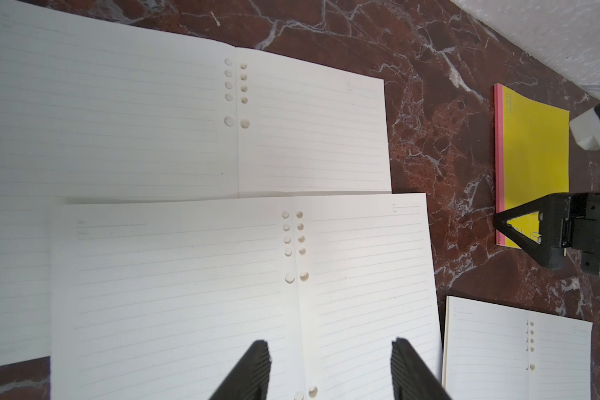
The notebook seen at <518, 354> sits 298 millimeters from the camera.
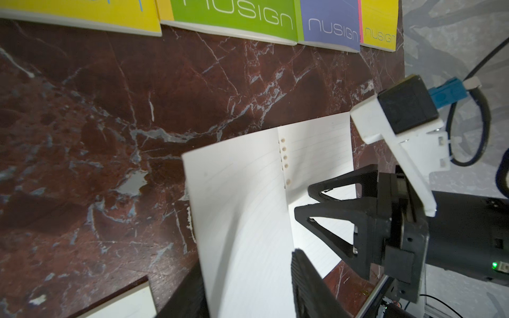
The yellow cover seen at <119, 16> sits 117 millimeters from the camera.
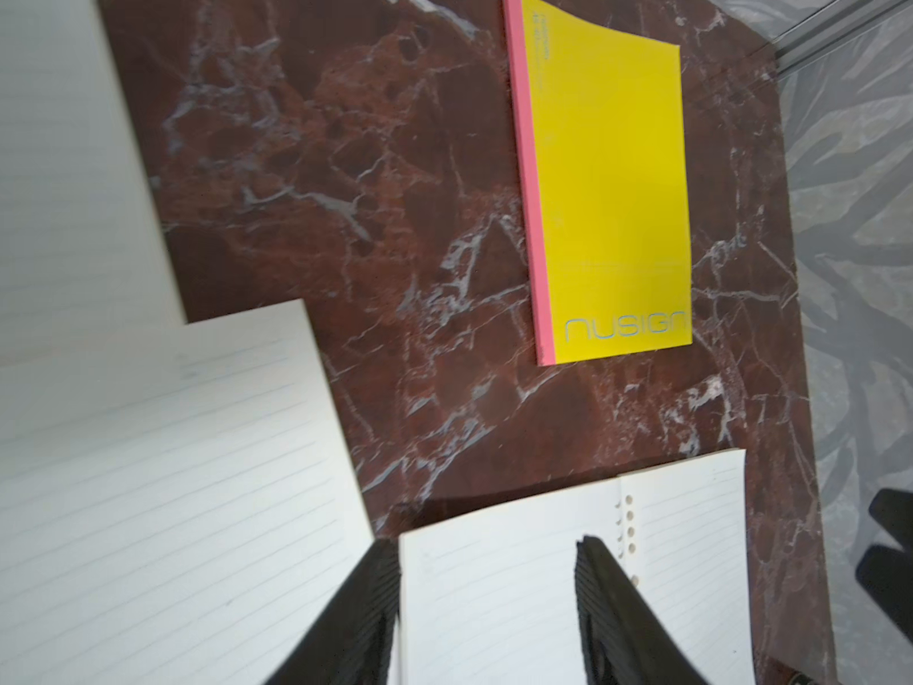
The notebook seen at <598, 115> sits 260 millimeters from the camera.
